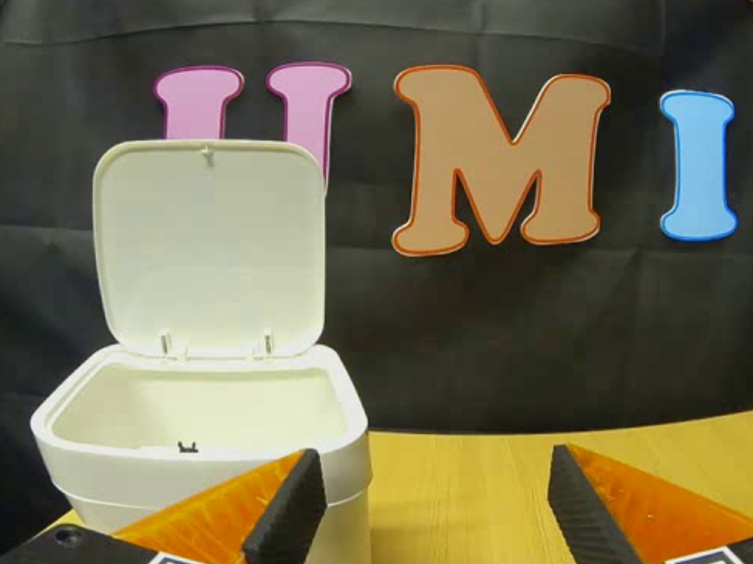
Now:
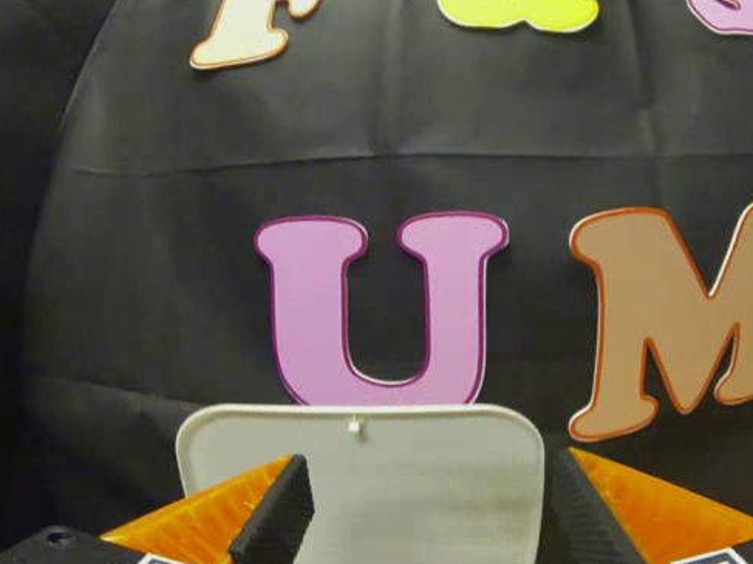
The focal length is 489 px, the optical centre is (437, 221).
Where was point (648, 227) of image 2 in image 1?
[460, 81]
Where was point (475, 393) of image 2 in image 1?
[320, 204]
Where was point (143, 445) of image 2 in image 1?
[50, 274]
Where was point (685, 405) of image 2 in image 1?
[493, 236]
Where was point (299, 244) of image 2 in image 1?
[189, 88]
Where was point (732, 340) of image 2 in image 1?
[534, 185]
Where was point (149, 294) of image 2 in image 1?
[66, 139]
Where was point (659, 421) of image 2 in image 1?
[470, 247]
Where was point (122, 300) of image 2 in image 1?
[44, 147]
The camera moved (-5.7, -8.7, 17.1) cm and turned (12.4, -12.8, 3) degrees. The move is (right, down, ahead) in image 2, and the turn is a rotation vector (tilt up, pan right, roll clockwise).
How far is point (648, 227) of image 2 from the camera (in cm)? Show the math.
Match in image 1: (460, 81)
Lens distortion: too large to triangulate
Depth by eye ≈ 52.4 cm
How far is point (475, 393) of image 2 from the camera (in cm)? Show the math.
Match in image 1: (320, 204)
Lens distortion: too large to triangulate
Depth by eye ≈ 53.3 cm
